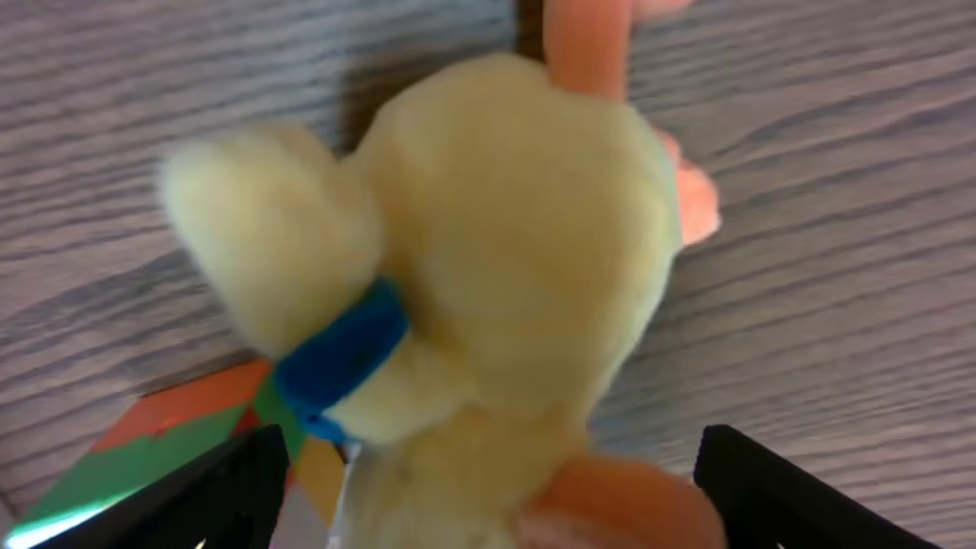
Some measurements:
Question: how much do i slide the jaws over and up or down so they're lined up on the pale yellow plush duck @ (504, 246)
A. 0.4 centimeters right; 3.5 centimeters up B. 0.4 centimeters right; 3.5 centimeters down
Answer: A.

Question: Along the approach direction, how far is the pale yellow plush duck @ (504, 246) past the fingertips?
A. 5.2 centimeters B. 8.7 centimeters C. 1.9 centimeters D. 3.1 centimeters
Answer: C.

